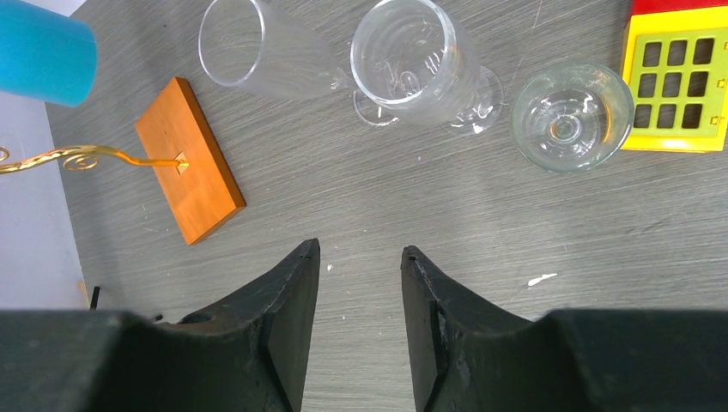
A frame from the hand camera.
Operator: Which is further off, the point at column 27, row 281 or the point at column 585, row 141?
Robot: The point at column 27, row 281.
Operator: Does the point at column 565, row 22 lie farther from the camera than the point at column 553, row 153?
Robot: Yes.
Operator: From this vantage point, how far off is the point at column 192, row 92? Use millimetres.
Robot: About 527 mm.
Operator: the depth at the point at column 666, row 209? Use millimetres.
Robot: About 296 mm.
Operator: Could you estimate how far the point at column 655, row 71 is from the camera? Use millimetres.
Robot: About 263 mm.
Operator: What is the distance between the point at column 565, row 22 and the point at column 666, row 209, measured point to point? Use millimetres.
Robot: About 176 mm.
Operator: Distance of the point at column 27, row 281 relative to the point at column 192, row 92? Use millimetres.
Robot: About 550 mm.
